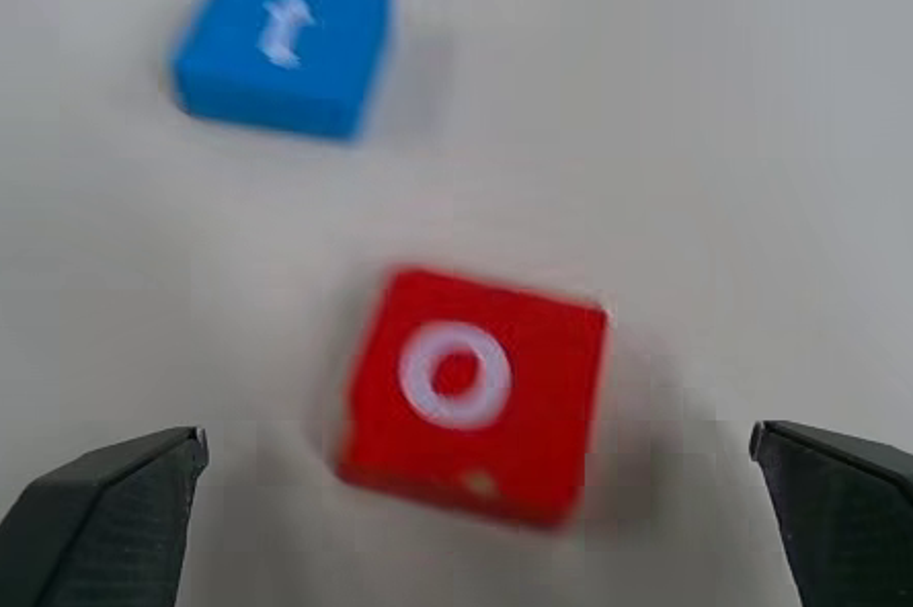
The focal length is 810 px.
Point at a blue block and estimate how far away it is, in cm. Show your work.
Pixel: (282, 48)
Edge pixels: (186, 35), (378, 65)
Size in the image = √((378 - 186)² + (65 - 35)²) = 194 px
Actual size ≈ 3.5 cm
Distance = focal length × actual size / size in the image = 810 × 3.5 / 194 = 14.6 cm
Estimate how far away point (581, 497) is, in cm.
11.7
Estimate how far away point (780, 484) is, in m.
0.10
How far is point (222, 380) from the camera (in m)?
0.13
